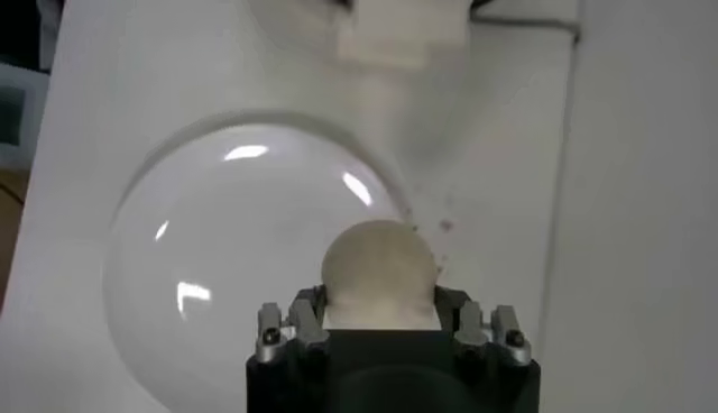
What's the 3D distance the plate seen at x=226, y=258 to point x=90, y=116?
around 20.0 cm

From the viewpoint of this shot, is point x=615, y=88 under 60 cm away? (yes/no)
yes

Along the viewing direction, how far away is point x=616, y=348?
around 38.6 cm

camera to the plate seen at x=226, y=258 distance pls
around 39.4 cm

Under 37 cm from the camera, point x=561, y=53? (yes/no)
no

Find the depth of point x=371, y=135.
around 43.5 cm

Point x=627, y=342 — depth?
around 38.4 cm

